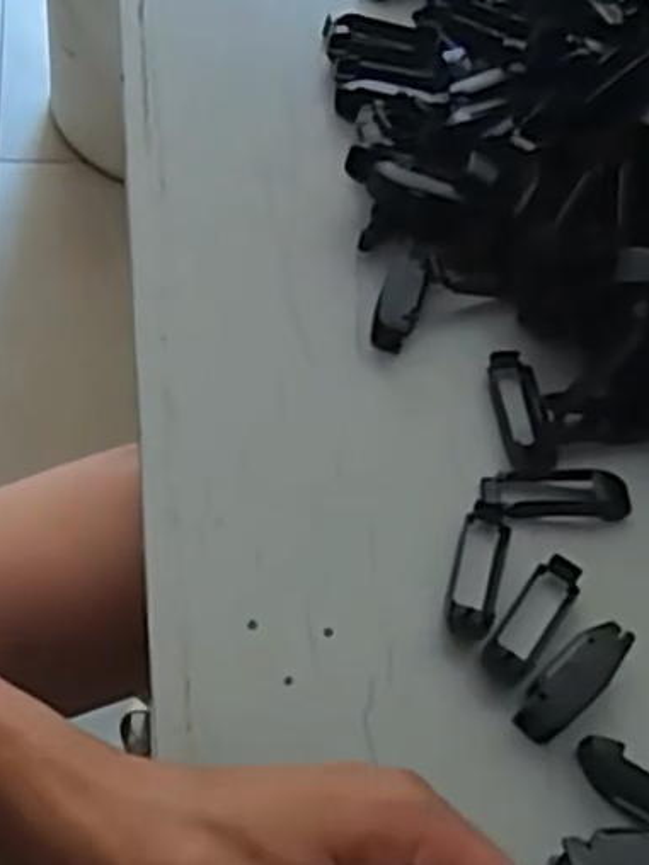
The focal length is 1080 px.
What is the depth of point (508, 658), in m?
0.376
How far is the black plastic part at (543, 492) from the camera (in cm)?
40.5
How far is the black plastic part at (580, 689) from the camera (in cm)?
36.6
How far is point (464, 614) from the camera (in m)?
0.383
